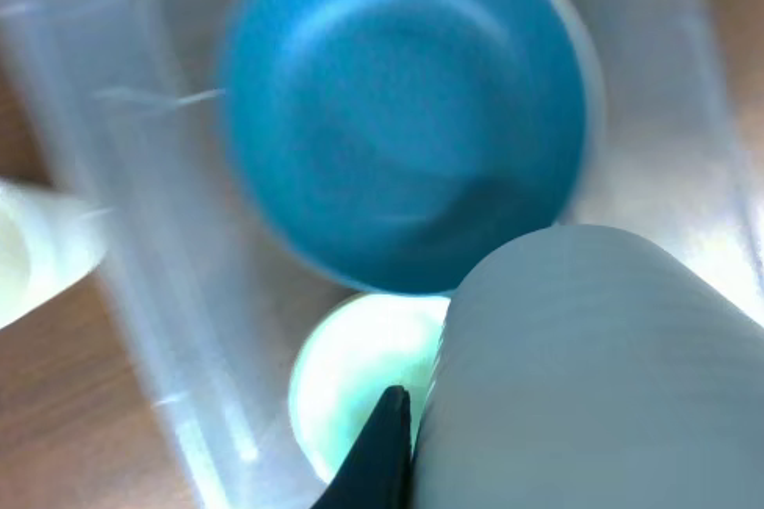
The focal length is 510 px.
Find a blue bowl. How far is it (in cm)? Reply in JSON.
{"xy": [406, 113], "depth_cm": 31.9}
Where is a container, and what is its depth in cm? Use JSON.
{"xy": [107, 18], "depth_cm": 31.6}
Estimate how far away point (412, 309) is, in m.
0.328
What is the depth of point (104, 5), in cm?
31.5
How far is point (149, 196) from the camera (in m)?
0.328
